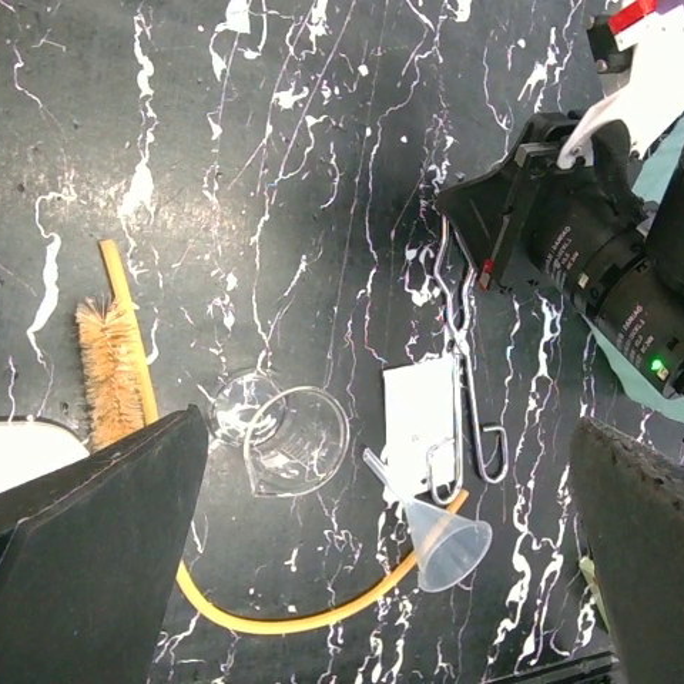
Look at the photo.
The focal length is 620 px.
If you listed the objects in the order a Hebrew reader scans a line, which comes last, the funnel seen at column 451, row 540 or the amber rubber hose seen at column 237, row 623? the amber rubber hose
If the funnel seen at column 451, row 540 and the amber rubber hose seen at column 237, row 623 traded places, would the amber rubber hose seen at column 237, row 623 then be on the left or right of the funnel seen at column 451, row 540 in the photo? right
